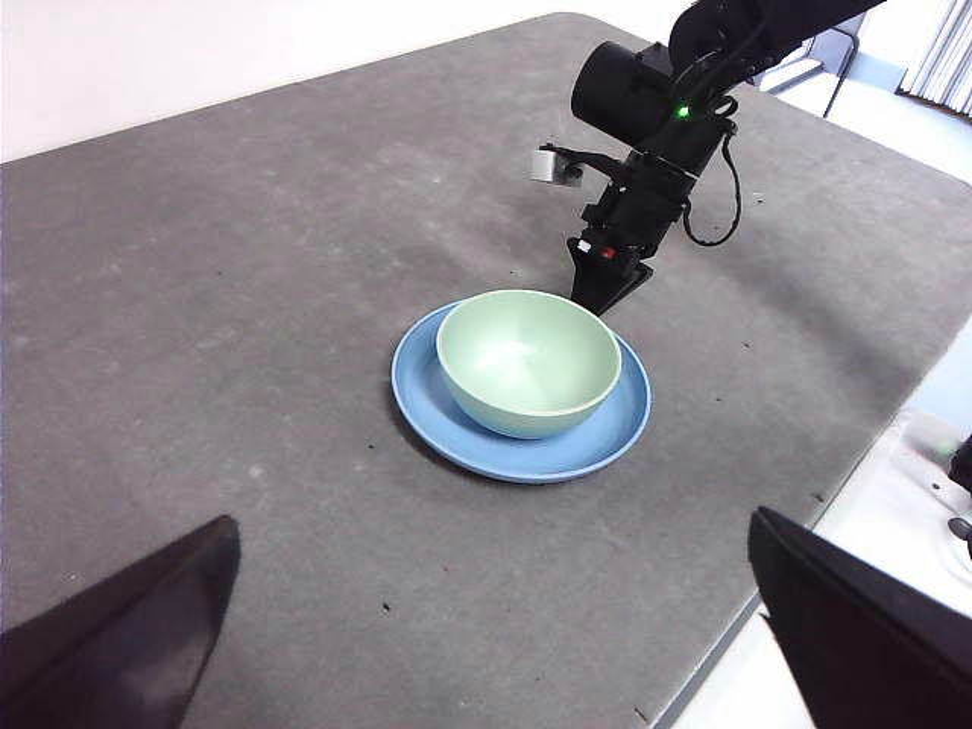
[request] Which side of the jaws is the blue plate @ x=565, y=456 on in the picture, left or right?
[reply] right
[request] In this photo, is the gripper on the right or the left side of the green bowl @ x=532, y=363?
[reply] left
